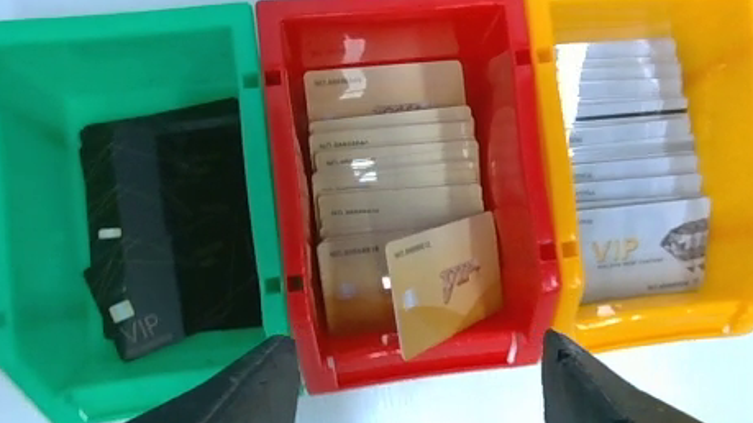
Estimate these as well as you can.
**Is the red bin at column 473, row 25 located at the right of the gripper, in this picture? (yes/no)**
yes

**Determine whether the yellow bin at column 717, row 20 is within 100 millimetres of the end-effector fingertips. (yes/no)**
no

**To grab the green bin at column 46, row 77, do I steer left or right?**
left

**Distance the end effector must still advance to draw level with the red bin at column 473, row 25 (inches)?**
8.1 inches

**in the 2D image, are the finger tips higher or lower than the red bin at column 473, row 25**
lower

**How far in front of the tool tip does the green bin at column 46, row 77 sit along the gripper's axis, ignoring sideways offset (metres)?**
0.175 metres

